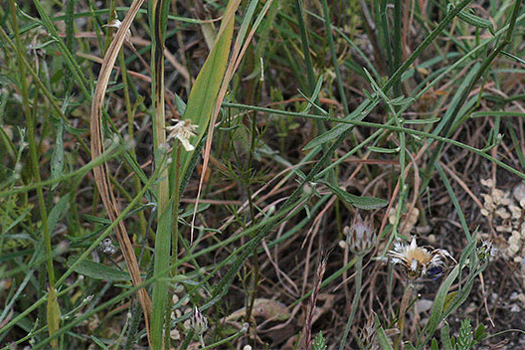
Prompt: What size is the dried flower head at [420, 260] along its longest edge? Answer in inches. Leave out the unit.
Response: 1.3

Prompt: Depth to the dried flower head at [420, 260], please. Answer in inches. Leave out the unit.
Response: 21.2

